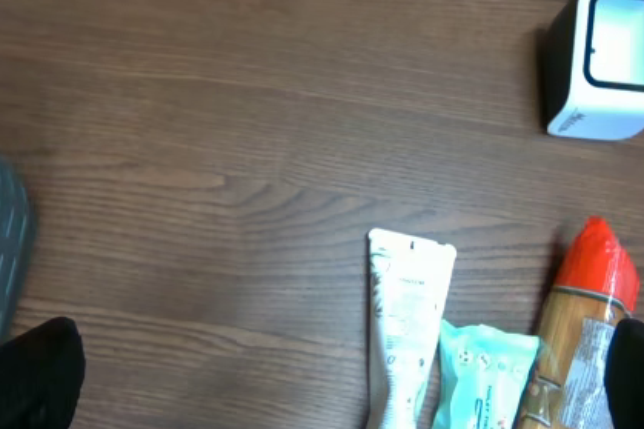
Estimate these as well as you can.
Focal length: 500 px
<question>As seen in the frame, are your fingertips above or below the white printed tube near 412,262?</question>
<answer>below</answer>
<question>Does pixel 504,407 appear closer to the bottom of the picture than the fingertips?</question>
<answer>yes</answer>
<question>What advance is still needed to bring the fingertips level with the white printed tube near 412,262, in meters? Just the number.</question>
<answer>0.267</answer>
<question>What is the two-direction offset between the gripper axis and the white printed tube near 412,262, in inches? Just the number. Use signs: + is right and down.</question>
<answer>2.5, 7.0</answer>
